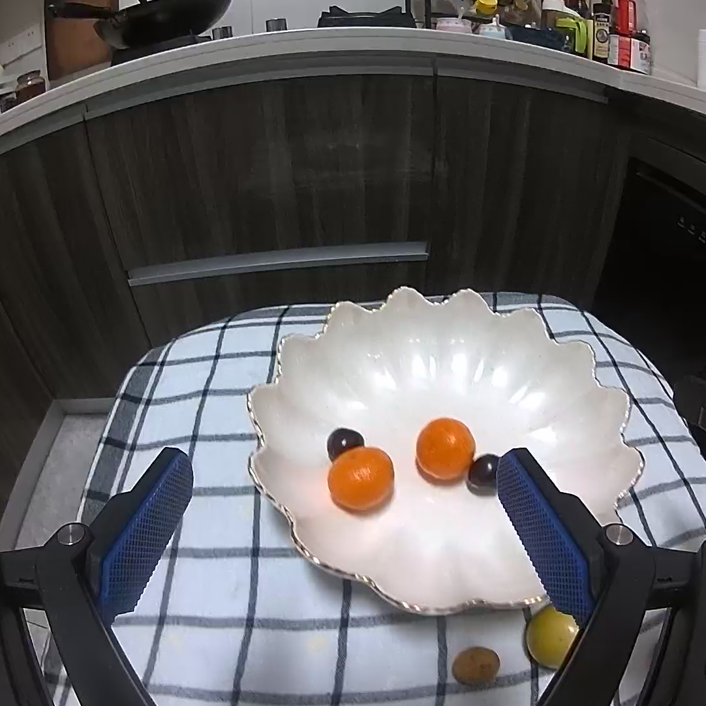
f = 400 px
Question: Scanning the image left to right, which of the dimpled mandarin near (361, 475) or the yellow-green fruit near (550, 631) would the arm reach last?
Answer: The yellow-green fruit.

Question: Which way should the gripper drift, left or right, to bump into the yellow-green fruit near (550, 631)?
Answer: Right.

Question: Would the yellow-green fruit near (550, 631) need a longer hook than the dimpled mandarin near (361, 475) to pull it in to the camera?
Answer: No.

